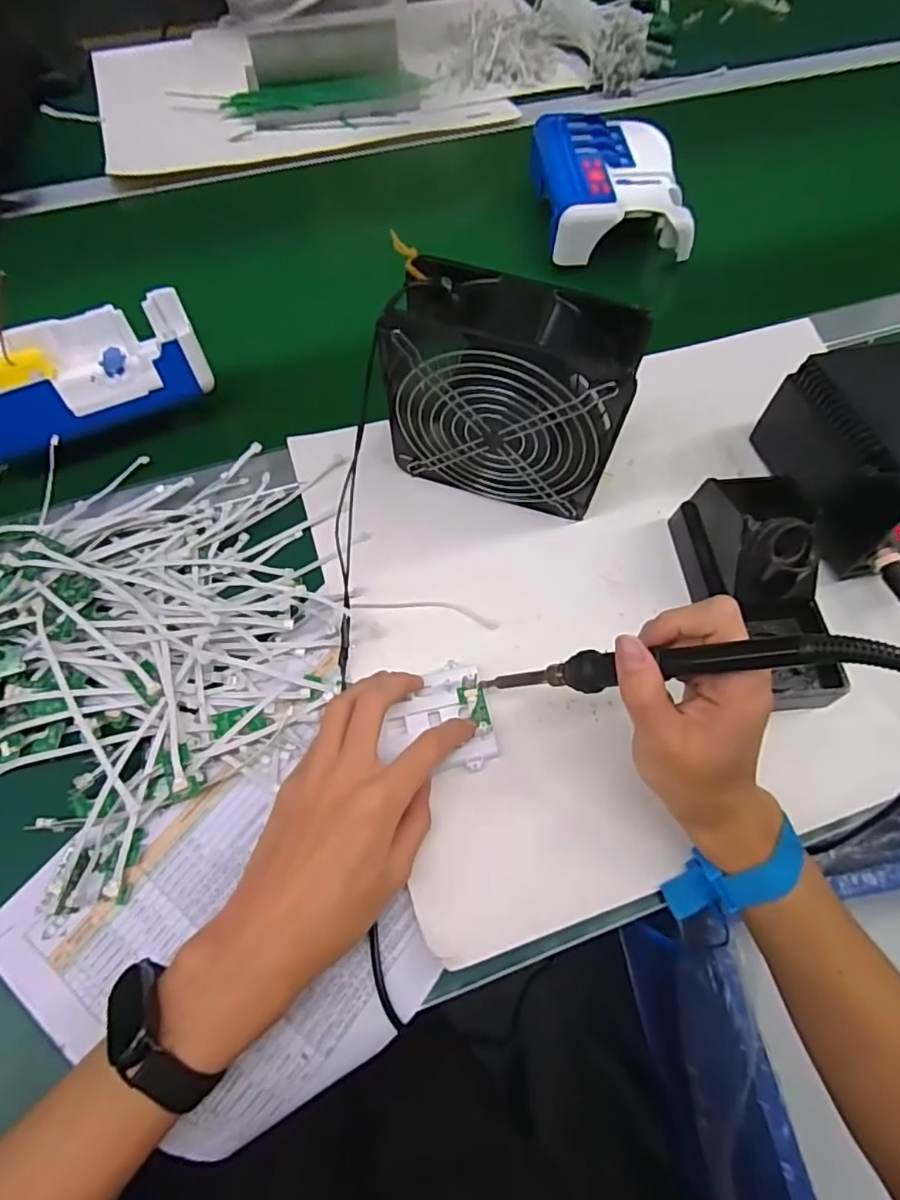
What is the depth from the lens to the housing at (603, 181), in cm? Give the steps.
Opposite edges: (535, 190), (682, 190)
Real span across the line of sight ~ 14.7 cm
Span in the image = 682 - 535 = 147 px
Focal length ~ 580 px
Distance from the camera = focal length * real span / span in the image = 580 * 14.7 / 147 = 58.0 cm
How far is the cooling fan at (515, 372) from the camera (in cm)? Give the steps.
Opposite edges: (377, 326), (635, 395)
Real span across the line of sight ~ 18.2 cm
Span in the image = sqrt((635 - 377)**2 + (395 - 326)**2) = 267 px
Distance from the camera = focal length * real span / span in the image = 580 * 18.2 / 267 = 39.5 cm
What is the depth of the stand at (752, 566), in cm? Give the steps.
Opposite edges: (730, 478), (782, 711)
Real span across the line of sight ~ 15.4 cm
Span in the image = sqrt((782 - 730)**2 + (711 - 478)**2) = 239 px
Distance from the camera = focal length * real span / span in the image = 580 * 15.4 / 239 = 37.4 cm
